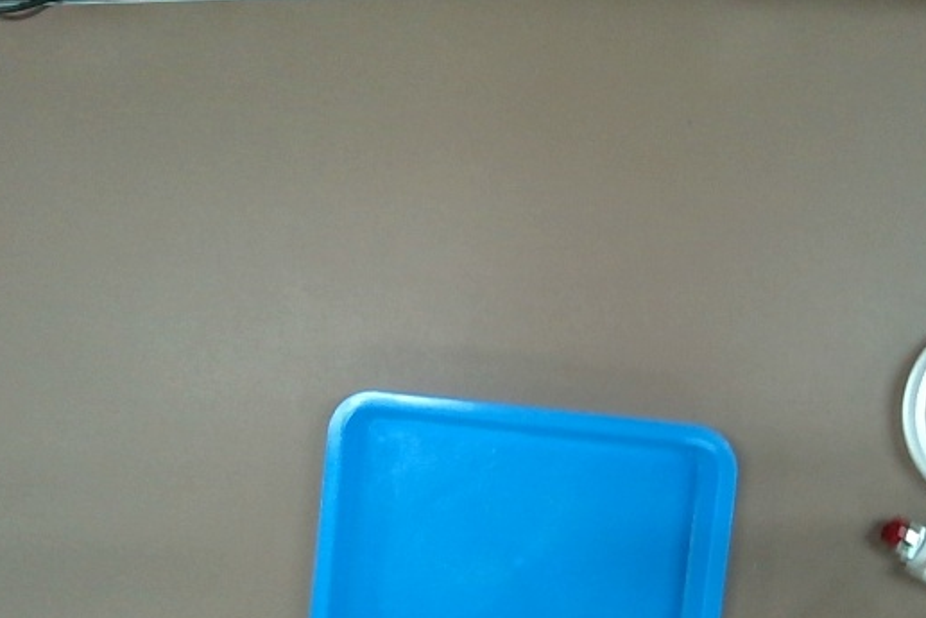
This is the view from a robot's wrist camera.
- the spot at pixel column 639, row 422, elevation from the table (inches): 1.2
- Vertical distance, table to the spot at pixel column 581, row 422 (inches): 1.2
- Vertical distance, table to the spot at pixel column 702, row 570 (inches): 0.9
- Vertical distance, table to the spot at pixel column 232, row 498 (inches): 0.0
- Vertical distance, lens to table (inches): 23.3
